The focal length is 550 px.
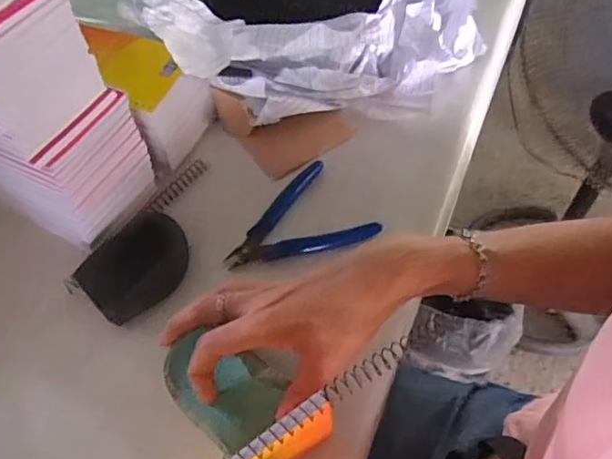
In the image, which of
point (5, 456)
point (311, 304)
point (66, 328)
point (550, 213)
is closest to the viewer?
point (311, 304)

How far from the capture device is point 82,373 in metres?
0.39

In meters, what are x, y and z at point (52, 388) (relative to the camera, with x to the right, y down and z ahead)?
(-0.182, 0.114, 0.390)

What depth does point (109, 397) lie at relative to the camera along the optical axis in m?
0.39

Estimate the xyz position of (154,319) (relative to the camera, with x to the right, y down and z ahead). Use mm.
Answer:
(-112, 66, 404)

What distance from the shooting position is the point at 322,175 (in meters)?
0.48

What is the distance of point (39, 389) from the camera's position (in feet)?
1.28

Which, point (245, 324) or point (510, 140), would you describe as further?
point (510, 140)

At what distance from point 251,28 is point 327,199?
0.16 meters

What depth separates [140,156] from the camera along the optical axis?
430 mm

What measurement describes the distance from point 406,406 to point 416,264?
0.25 m

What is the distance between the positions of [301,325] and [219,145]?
0.776ft

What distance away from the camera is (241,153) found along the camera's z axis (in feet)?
1.66

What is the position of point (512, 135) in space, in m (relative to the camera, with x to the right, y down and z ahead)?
(0.537, -0.246, 1.445)

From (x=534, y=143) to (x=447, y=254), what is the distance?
4.005ft

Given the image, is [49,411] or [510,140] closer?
[49,411]

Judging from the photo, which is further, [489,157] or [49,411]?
[489,157]

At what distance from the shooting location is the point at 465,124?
0.50 m

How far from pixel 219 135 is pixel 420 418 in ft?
1.07

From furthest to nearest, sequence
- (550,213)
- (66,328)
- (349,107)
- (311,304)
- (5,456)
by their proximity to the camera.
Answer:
(550,213) > (349,107) > (66,328) > (5,456) > (311,304)

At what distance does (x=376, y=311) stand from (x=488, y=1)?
0.44 m

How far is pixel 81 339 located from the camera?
1.325 feet

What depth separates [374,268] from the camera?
33.4cm
